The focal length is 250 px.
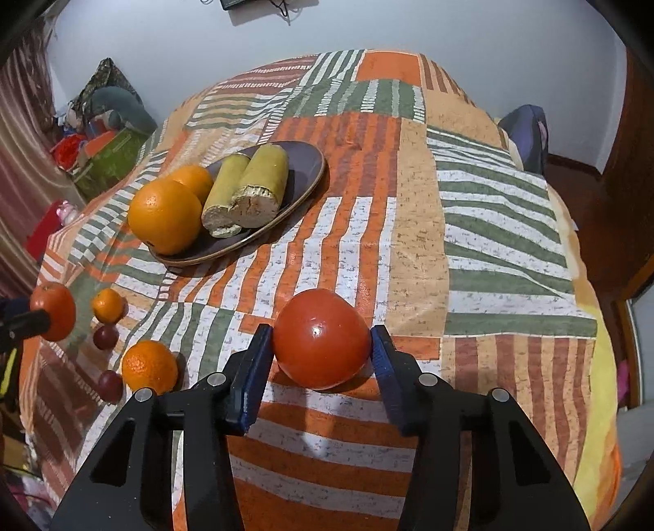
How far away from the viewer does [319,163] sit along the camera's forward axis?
0.208 m

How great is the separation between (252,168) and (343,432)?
0.186 m

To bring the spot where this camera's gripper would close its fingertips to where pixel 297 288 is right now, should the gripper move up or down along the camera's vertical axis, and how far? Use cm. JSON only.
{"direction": "up", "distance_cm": 2.6}

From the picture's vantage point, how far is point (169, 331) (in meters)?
0.156

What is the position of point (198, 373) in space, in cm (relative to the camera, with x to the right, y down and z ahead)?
(-7.3, 6.2, 13.1)

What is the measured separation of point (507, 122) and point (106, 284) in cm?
148.5

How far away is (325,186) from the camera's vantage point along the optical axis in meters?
0.205

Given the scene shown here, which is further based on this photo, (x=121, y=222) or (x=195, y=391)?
(x=121, y=222)

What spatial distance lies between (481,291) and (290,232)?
131mm

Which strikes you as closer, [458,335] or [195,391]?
[195,391]

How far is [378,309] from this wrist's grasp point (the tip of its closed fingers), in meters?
0.035

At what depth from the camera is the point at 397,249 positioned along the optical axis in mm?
141

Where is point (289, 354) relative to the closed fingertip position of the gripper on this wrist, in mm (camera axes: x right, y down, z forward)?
(-13, -2, -29)

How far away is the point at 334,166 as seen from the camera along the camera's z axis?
221 millimetres

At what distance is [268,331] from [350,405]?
2.14 inches

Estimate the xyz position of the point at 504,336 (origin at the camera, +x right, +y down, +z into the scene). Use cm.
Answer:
(10.2, 3.6, 10.8)

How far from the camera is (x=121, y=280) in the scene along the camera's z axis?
21.0cm

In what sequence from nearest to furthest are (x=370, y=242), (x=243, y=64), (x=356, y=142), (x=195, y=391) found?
(x=195, y=391) → (x=370, y=242) → (x=356, y=142) → (x=243, y=64)

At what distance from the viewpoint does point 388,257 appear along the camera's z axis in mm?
141

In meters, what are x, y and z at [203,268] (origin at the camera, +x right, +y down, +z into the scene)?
(-0.093, -0.002, 0.189)

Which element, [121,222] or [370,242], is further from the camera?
[121,222]

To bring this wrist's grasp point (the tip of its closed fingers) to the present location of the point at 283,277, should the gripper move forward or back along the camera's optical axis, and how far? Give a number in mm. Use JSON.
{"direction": "forward", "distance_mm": 27}

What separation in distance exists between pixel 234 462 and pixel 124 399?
0.108m

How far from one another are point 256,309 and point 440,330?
0.353ft

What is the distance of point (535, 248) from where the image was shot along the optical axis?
0.139 meters

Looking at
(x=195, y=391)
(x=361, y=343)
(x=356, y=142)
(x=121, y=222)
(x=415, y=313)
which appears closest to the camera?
(x=195, y=391)

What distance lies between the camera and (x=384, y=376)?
89mm
